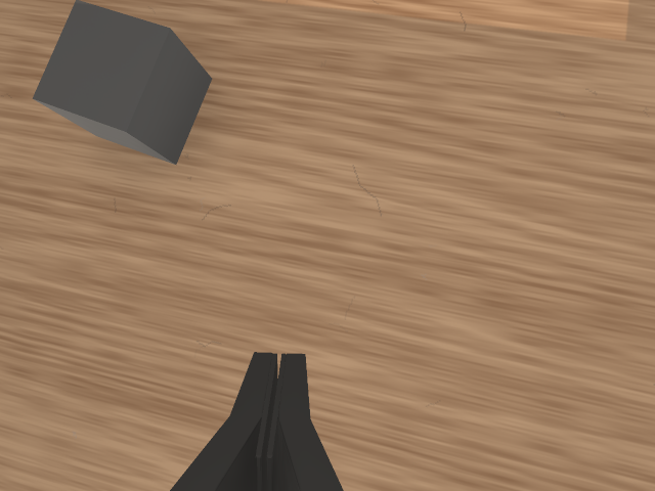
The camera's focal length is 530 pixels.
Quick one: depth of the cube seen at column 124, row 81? 23.2 centimeters
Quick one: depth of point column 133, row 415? 26.2 centimeters
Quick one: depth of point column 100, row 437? 26.3 centimeters
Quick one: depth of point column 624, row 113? 24.5 centimeters
